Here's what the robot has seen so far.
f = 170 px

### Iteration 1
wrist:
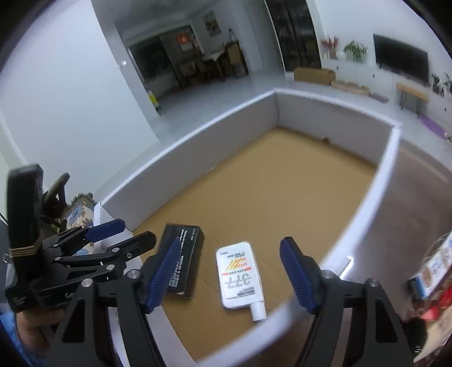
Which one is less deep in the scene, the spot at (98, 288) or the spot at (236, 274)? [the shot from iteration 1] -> The closer one is the spot at (98, 288).

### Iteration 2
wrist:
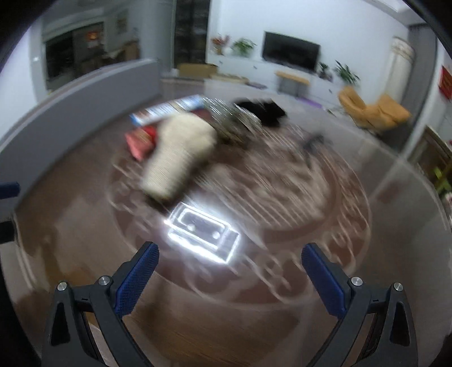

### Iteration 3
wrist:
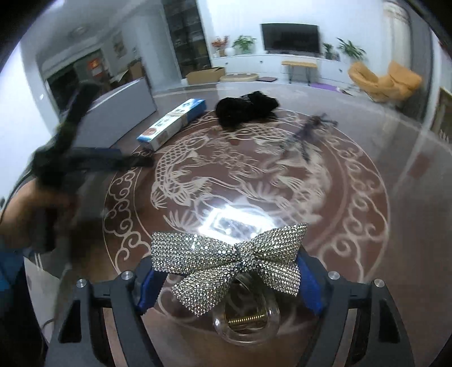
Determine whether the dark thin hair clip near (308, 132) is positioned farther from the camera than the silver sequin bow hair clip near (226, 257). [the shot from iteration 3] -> yes
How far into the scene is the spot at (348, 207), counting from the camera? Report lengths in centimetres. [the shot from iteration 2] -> Somewhere near 18.2 cm.
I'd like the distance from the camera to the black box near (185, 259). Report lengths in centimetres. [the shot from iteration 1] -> Somewhere near 20.7 cm.
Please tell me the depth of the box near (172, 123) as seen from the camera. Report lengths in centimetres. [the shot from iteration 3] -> 26.7 cm, roughly.
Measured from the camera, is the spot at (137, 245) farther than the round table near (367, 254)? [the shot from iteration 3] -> yes
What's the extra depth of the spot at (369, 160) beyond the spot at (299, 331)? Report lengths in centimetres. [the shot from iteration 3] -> 8.9 cm.
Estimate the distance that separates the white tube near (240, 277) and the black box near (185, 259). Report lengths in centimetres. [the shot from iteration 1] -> Approximately 7.4 cm.
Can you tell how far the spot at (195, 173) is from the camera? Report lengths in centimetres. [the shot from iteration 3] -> I'd say 20.8 cm.
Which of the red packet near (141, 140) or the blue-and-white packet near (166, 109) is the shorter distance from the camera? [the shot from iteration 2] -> The red packet is nearer the lens.
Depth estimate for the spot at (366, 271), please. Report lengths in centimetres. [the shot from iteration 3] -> About 10.0 cm.
